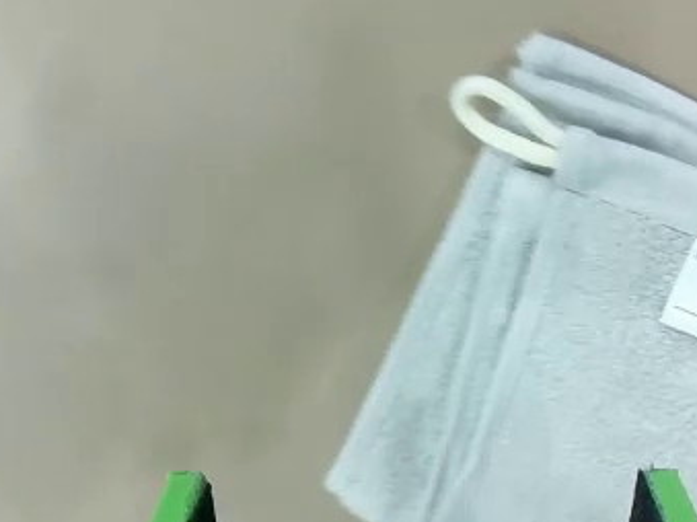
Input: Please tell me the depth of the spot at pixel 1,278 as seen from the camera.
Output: roughly 0.326 m
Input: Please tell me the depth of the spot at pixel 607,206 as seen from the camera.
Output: roughly 0.208 m
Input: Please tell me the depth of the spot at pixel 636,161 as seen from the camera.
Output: roughly 0.201 m
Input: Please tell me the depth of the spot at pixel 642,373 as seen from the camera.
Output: roughly 0.212 m
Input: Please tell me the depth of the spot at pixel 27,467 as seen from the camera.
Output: roughly 0.344 m
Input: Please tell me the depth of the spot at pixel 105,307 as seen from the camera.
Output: roughly 0.299 m
